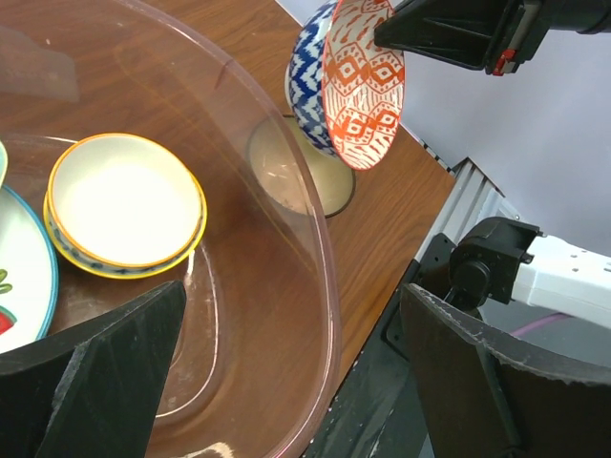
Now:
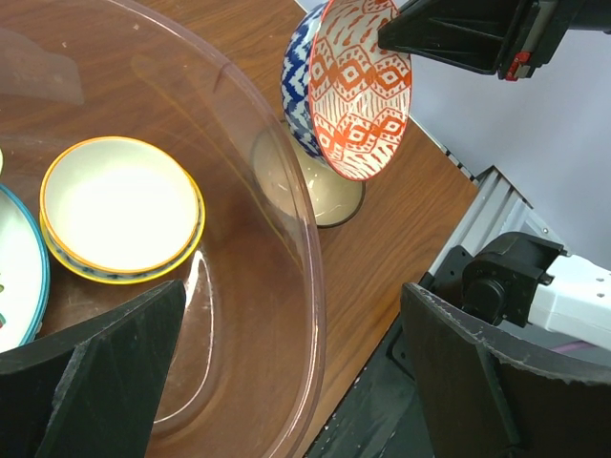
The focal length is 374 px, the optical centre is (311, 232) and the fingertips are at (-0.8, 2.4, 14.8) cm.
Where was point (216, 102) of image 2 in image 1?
[208, 98]
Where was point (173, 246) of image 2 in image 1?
[178, 241]
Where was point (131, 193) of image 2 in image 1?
[134, 189]
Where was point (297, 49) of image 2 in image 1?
[308, 46]
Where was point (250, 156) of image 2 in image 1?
[246, 150]
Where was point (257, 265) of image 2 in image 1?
[255, 258]
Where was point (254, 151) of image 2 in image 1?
[249, 145]
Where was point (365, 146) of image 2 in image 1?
[363, 138]
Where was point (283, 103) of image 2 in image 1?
[293, 98]
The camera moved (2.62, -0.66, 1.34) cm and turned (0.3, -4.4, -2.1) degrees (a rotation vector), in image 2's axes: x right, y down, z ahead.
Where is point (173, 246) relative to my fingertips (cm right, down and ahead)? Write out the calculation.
Match in image 1: (178, 241)
Lens distortion: small
With the camera's turn undone = (178, 241) rotated by (-0.3, 4.4, 2.1) degrees = (209, 238)
Parallax in x = 209 - 173 = 36 px
Pixels from centre = 209 - 311 = -102 px
Depth = (focal length · move right - pixels from centre · move ahead) / parallax = (374 · 2.62 - (-102) · 1.34) / 36 = (979.88 - (-136.68)) / 36 = 1116.56 / 36 = 31.0 cm
Right of the camera = (x - centre x) · depth / focal length = (173 - 311) · 31.0 / 374 = -11.4 cm
Down from the camera = (y - centre y) · depth / focal length = (246 - 232) · 31.0 / 374 = 1.2 cm
Offset = (right, down, depth) - fingertips = (-11.4, 1.2, 31.0) - (-0.8, 2.4, 14.8) = (-10.6, -1.2, 16.2) cm
Would closing now pinch that exact spot? no
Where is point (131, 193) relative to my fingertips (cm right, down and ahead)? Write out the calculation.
Match in image 1: (134, 189)
Lens distortion: small
With the camera's turn undone = (134, 189) rotated by (-0.3, 4.4, 2.1) degrees = (170, 187)
Parallax in x = 170 - 131 = 39 px
Pixels from centre = 170 - 311 = -141 px
Depth = (focal length · move right - pixels from centre · move ahead) / parallax = (374 · 2.62 - (-141) · 1.34) / 39 = (979.88 - (-188.94)) / 39 = 1168.82 / 39 = 30.0 cm
Right of the camera ≈ -14.6 cm
Down from the camera ≈ -3.2 cm
Offset = (right, down, depth) - fingertips = (-14.6, -3.2, 30.0) - (-0.8, 2.4, 14.8) = (-13.8, -5.6, 15.2) cm
Would closing now pinch that exact spot? no
